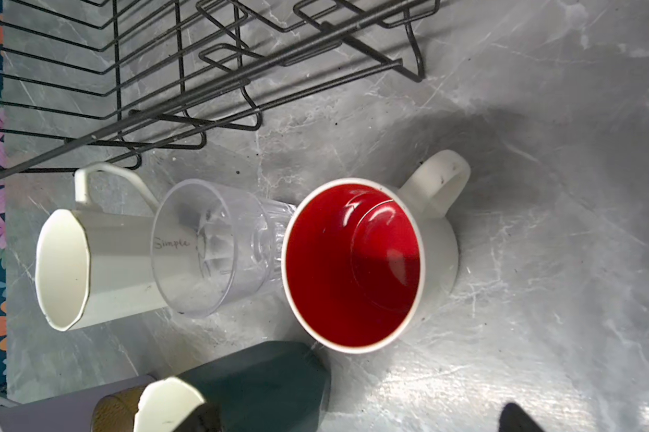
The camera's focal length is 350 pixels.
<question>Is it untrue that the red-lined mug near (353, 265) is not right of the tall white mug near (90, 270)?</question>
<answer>yes</answer>
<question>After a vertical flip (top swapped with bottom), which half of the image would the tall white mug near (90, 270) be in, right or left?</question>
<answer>left</answer>
